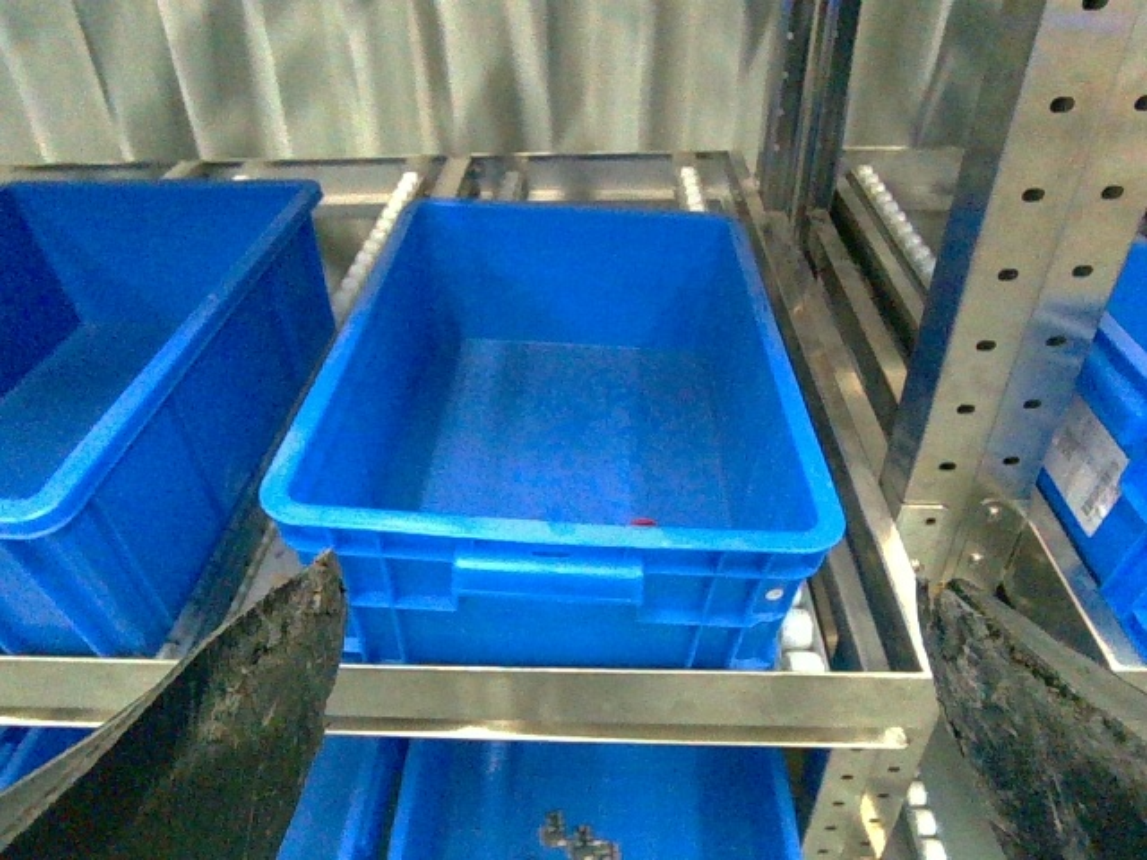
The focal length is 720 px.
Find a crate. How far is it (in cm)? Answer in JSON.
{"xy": [551, 455], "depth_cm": 67.1}
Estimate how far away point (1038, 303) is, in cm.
44.9
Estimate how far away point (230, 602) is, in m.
0.52
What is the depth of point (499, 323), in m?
0.80
